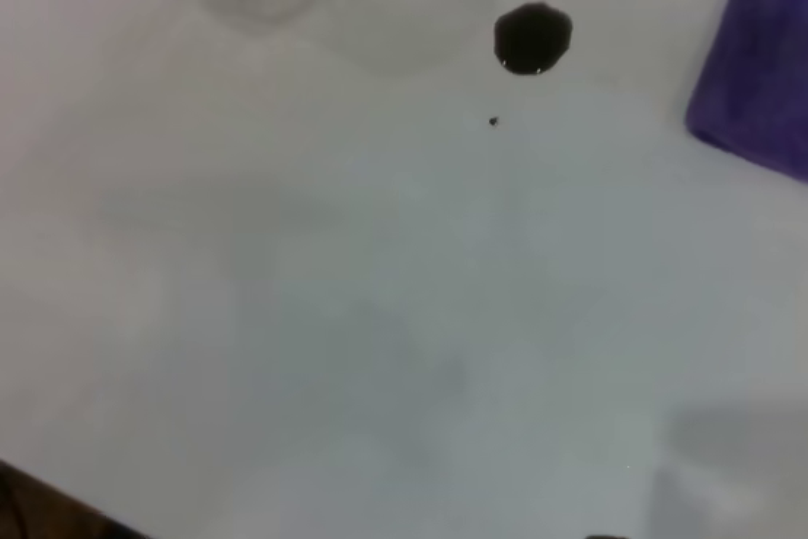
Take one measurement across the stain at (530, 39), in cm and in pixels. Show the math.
Physical size: about 3.5 cm
Endpoints: (494, 39), (569, 39)
Size in the image = 569 - 494 = 75 px
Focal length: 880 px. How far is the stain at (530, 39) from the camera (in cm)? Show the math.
Distance = focal length * physical size / size in the image = 880 * 3.5 / 75 = 41.1 cm
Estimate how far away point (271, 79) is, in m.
0.441
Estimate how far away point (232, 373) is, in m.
0.426
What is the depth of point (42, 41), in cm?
47.1
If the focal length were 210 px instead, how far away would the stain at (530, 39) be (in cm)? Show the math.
Distance = focal length * physical size / size in the image = 210 * 3.5 / 75 = 9.8 cm
